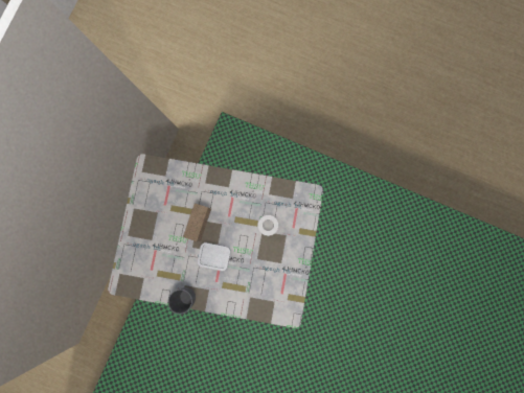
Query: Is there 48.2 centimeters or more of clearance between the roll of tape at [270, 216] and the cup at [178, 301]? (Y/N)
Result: N
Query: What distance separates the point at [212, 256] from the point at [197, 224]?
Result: approx. 10.6 centimeters
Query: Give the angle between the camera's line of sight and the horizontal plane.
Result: approx. 84°
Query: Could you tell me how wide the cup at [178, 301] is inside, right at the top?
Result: approx. 5.7 centimeters
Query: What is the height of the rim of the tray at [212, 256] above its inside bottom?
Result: approx. 1.2 centimeters
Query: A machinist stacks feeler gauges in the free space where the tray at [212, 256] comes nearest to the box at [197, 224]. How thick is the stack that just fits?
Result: approx. 1.1 centimeters
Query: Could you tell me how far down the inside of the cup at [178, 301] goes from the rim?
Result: approx. 8.0 centimeters
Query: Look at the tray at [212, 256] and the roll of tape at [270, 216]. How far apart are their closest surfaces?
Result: approx. 9.6 centimeters
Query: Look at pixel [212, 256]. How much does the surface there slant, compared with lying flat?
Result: approx. 0°
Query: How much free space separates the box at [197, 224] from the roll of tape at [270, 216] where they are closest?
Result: approx. 13.8 centimeters
